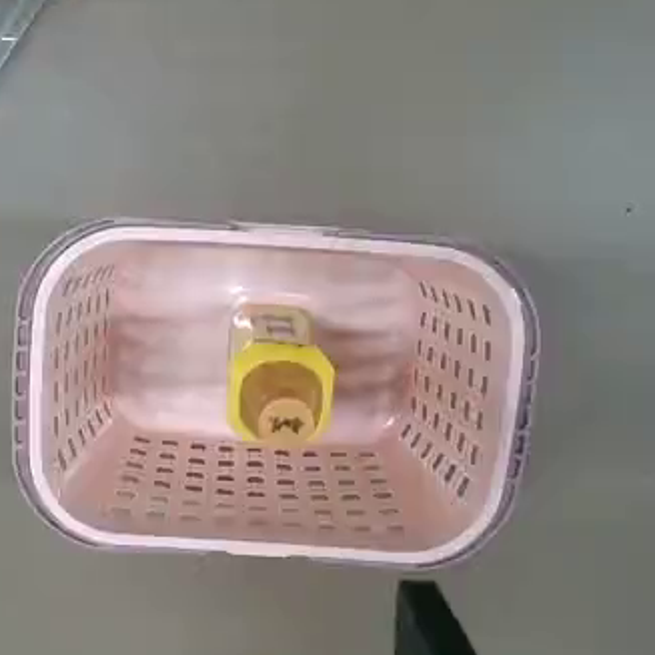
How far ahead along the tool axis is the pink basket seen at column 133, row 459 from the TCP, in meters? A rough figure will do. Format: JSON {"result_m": 0.41}
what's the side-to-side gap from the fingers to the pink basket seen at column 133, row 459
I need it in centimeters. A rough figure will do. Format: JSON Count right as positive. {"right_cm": -6}
